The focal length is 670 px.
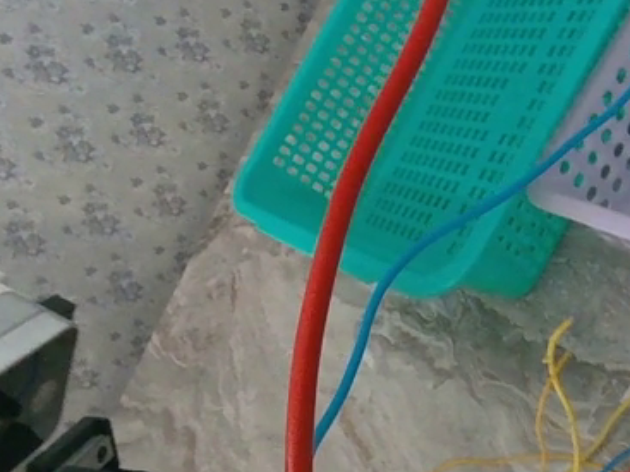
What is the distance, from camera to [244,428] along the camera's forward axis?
1.868ft

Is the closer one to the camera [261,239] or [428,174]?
[428,174]

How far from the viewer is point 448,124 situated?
0.556 metres

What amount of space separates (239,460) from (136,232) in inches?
13.30

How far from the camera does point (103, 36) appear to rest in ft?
2.412

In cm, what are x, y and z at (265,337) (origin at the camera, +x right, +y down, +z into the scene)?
(-4.6, 9.2, 60.5)

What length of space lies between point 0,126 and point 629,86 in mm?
584

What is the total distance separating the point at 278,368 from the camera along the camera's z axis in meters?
0.572

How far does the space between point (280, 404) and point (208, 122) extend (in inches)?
15.85

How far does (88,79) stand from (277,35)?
0.837 feet

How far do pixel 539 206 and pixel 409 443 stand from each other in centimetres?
18.6

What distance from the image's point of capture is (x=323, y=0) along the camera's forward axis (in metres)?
0.826

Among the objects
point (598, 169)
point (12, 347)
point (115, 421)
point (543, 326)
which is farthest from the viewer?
point (115, 421)

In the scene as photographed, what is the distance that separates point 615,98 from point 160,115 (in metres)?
0.541

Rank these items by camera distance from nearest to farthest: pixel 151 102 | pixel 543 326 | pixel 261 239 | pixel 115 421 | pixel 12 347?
pixel 12 347 < pixel 543 326 < pixel 261 239 < pixel 115 421 < pixel 151 102

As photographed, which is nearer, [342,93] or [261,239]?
[342,93]

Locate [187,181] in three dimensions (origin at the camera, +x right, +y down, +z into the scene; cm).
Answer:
(-15.6, -6.6, 81.9)

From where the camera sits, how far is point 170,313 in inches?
29.30

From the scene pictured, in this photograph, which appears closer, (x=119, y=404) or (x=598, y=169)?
(x=598, y=169)

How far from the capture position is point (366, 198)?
0.587m

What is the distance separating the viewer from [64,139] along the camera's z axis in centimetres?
72.4

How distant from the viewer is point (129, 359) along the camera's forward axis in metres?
0.803

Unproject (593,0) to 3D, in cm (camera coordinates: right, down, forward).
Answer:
(20.2, -17.1, 50.3)
